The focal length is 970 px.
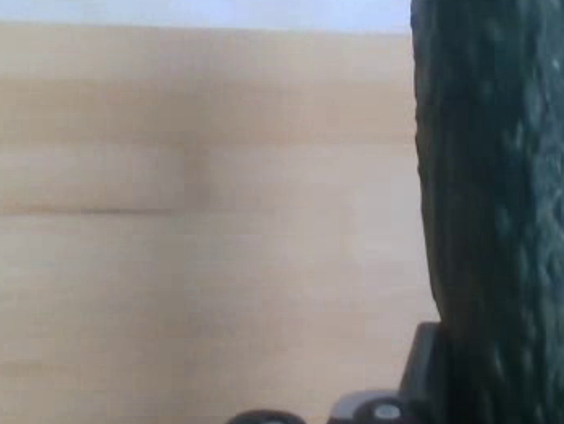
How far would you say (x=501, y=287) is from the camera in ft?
0.499

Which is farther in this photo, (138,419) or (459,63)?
(138,419)

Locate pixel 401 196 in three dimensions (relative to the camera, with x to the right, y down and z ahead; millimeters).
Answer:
(43, -6, 349)

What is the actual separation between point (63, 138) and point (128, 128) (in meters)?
0.021

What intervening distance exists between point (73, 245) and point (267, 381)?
76 millimetres

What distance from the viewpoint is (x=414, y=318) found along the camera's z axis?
1.097ft

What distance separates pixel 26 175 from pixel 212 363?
0.281 feet

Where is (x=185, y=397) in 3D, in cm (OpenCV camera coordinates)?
(-3.0, 5.8, 31.0)

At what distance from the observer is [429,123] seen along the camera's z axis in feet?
0.532

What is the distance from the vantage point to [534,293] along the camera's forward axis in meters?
0.151

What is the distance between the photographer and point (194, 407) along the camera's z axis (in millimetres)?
310

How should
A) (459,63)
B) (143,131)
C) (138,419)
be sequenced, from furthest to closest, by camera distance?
(143,131)
(138,419)
(459,63)

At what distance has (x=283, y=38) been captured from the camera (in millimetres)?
360

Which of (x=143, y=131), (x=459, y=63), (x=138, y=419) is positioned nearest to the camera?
(x=459, y=63)

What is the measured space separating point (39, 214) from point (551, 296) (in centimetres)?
20.7

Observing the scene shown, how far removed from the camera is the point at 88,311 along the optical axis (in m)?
0.313

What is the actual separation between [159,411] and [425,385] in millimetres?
175

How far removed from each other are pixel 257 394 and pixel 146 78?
115mm

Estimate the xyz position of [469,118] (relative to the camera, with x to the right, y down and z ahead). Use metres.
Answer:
(0.030, -0.015, 0.155)

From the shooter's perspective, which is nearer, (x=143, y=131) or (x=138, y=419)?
(x=138, y=419)

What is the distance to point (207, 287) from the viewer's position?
323 mm

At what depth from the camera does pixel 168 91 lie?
343 millimetres

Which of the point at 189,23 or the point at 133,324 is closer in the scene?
the point at 133,324
